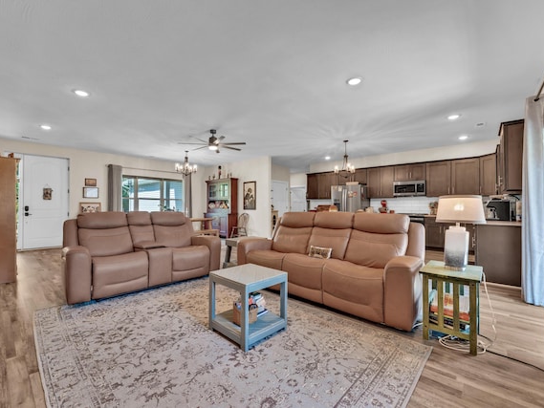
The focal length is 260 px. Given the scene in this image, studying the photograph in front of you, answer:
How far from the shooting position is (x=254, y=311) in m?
2.26

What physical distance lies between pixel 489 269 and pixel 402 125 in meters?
2.58

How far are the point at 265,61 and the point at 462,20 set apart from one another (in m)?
1.62

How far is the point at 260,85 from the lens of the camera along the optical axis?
3149 mm

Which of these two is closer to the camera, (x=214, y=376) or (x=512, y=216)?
(x=214, y=376)

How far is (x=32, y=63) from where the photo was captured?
2542 millimetres

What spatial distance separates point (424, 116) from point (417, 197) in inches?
125

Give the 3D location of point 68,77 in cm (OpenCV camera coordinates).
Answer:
(-229, -141, 284)

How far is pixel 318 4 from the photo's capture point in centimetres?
190

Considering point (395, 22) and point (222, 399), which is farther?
point (395, 22)

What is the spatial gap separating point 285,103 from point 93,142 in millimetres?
4687

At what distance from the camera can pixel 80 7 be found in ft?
6.05

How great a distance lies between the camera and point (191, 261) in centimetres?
365

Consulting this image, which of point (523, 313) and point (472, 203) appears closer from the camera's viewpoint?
point (472, 203)

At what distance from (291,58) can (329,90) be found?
2.88ft

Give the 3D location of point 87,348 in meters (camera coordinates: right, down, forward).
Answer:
(-1.42, 1.11, 1.96)

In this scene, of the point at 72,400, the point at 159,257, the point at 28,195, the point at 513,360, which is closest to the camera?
the point at 72,400

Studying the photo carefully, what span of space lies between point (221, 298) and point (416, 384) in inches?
79.2

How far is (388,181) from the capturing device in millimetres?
7112

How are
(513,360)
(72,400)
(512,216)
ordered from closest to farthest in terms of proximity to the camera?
(72,400) → (513,360) → (512,216)

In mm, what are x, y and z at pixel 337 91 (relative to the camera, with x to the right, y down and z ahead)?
(810, -1403, 3333)

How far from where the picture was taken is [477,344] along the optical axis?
2160 mm

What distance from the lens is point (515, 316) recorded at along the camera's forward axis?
2.75 m
